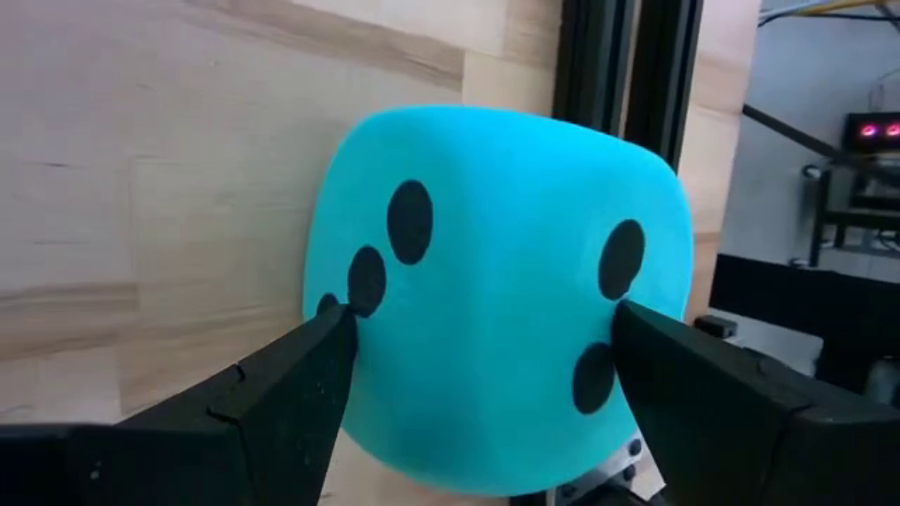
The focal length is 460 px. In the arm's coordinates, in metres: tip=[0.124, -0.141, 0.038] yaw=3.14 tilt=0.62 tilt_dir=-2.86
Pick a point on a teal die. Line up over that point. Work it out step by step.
Teal die: at (501, 304)
Going straight down, the gripper lands at: (492, 328)
Offset right in the picture ≈ -0.013 m
Offset up in the picture ≈ 0.013 m
Picture right, in the arm's axes = (cos(yaw), sin(yaw)) = (cos(3.14), sin(3.14)) = (-1.000, 0.002)
Picture up, in the arm's axes = (-sin(yaw), cos(yaw)) = (-0.002, -1.000)
Move = offset right × picture right + offset up × picture up = -0.013 × (-1.000, 0.002) + 0.013 × (-0.002, -1.000) = (0.013, -0.013) m
New position = tip + move = (0.124, -0.141) + (0.013, -0.013) = (0.137, -0.154) m
Length of the move = √(0.013² + (-0.013)²) = 0.018 m
Lined up to begin with (within 0.02 m)? 0.018 < 0.02, so yes
